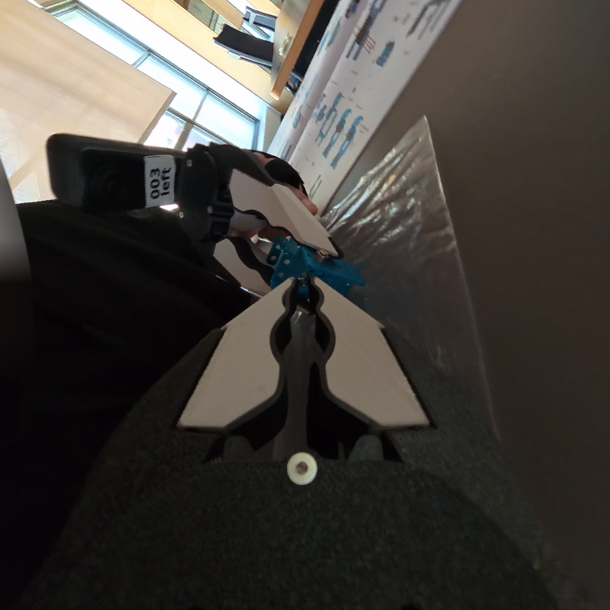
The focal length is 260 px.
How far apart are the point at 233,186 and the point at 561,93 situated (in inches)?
7.04

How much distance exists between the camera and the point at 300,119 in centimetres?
40.6

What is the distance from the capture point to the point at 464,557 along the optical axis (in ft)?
0.13

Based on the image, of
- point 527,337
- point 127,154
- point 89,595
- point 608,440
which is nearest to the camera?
point 89,595

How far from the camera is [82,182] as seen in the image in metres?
0.15

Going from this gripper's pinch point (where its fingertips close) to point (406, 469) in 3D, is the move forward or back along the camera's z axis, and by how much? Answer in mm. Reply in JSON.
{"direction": "back", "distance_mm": 101}

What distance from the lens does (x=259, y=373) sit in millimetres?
77

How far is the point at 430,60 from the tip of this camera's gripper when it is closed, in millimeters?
193

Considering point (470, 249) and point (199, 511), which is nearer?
point (199, 511)

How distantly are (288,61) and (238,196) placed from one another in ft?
2.98

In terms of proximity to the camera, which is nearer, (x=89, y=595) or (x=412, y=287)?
(x=89, y=595)

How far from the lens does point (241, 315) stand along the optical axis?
0.335ft

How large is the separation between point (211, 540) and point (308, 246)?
0.462ft

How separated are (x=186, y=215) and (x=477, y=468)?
245 millimetres

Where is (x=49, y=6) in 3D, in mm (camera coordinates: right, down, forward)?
(-2733, -3184, 2733)

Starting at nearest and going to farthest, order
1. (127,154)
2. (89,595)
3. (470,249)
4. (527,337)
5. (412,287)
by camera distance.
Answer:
(89,595), (527,337), (470,249), (412,287), (127,154)

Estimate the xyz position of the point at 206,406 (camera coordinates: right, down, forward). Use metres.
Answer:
(-0.026, 0.027, 0.068)

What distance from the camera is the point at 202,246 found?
0.22m

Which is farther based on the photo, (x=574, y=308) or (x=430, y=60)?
(x=430, y=60)

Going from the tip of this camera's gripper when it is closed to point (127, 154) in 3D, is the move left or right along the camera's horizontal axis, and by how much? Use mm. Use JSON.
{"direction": "left", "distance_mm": 118}

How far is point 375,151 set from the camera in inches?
8.61

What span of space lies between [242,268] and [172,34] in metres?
5.32

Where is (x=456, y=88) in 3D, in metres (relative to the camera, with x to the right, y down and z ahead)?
(0.094, -0.134, 0.159)

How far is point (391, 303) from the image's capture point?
0.508ft

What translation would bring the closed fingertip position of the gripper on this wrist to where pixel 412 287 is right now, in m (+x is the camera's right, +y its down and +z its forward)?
(0.062, 0.005, -0.008)

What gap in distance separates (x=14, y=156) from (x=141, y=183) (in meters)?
2.77

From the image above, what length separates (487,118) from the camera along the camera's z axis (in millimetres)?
134
